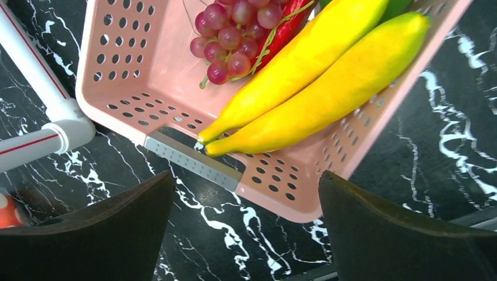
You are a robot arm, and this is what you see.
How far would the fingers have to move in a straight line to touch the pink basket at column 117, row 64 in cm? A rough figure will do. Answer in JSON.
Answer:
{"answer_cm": 15}
